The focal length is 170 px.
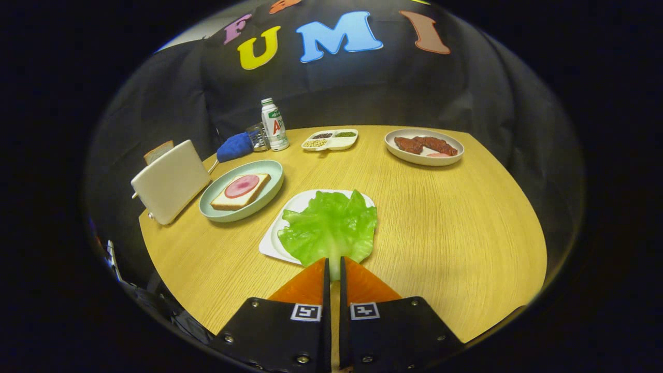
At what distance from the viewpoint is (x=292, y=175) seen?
37.4 centimetres

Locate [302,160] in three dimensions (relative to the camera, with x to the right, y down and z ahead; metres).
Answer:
(-0.090, -0.099, 0.432)

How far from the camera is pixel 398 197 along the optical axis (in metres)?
0.263

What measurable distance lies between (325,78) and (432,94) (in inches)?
19.20

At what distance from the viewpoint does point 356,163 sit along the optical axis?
0.373 meters

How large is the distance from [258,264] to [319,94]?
2.694 ft

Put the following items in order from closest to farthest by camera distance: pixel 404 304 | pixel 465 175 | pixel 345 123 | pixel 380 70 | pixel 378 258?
pixel 404 304 → pixel 378 258 → pixel 465 175 → pixel 380 70 → pixel 345 123

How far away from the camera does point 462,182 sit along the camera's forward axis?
26.4 cm

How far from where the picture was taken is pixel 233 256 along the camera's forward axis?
0.202 meters

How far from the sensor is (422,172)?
0.309 m

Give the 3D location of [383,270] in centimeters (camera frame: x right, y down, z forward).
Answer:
(5.2, 9.8, 16.5)

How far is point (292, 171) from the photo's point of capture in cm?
38.9

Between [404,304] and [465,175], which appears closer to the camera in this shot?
[404,304]

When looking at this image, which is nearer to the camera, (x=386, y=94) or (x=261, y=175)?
(x=261, y=175)

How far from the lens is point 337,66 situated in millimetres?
557

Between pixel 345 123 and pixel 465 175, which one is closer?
pixel 465 175

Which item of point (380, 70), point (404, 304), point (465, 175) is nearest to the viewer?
point (404, 304)

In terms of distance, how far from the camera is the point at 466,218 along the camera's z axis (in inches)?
7.75

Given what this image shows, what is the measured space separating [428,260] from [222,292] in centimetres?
26.7

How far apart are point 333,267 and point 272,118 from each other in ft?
1.695

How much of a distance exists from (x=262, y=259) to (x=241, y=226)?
94mm

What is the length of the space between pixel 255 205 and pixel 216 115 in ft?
3.334

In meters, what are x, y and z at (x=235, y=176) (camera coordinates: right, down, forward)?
(-0.249, -0.046, 0.366)
